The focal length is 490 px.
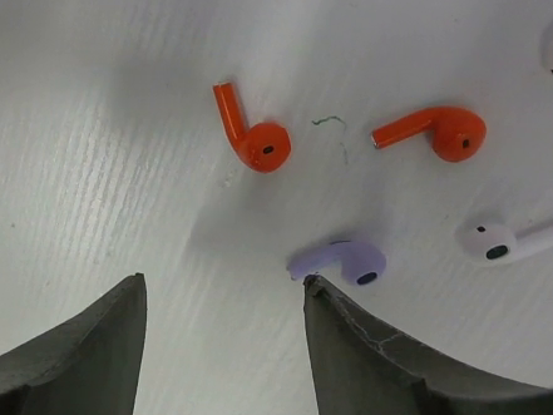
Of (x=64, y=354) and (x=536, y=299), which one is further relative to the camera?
(x=536, y=299)

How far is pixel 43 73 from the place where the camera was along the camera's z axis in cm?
15.8

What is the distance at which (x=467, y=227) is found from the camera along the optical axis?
16.7 cm

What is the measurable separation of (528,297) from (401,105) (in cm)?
7.9

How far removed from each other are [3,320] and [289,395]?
0.118m

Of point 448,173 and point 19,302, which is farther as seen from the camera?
point 19,302

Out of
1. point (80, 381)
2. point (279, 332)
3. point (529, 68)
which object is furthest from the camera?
point (279, 332)

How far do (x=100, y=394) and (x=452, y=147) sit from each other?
0.118 metres

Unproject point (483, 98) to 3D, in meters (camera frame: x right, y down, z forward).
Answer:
(0.062, -0.033, 0.155)

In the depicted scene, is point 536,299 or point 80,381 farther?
point 536,299

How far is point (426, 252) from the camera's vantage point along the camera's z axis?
0.169m

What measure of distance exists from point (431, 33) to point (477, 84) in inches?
0.82

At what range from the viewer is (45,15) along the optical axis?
15.2cm

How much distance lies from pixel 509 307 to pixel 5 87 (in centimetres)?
18.8

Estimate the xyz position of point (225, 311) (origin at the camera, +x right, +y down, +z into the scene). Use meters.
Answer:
(-0.019, 0.039, 0.179)

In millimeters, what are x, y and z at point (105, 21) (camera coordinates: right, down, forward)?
(-54, -59, 153)

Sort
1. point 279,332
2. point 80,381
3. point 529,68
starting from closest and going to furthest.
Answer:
1. point 80,381
2. point 529,68
3. point 279,332

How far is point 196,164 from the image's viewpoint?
0.539 feet

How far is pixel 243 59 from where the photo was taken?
6.08 inches

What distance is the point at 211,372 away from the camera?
18.7 cm

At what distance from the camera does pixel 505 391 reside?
0.065 m

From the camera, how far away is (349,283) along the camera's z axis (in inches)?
6.44

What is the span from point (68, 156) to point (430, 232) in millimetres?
126
